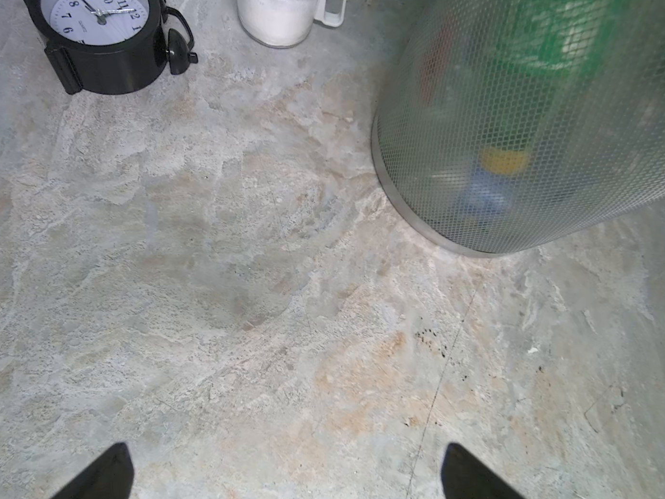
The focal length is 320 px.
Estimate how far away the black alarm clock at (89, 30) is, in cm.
27.0
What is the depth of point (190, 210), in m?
0.283
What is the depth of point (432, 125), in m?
0.242
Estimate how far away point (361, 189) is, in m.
0.321
